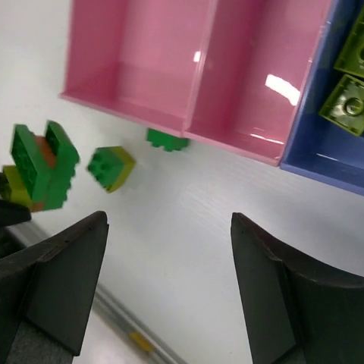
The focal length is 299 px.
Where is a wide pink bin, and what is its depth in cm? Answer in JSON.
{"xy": [135, 98], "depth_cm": 33.4}
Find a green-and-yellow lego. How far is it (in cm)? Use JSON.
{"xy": [110, 167], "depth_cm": 32.2}
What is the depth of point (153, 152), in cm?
33.3
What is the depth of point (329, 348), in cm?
5.8
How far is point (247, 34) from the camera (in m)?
0.248
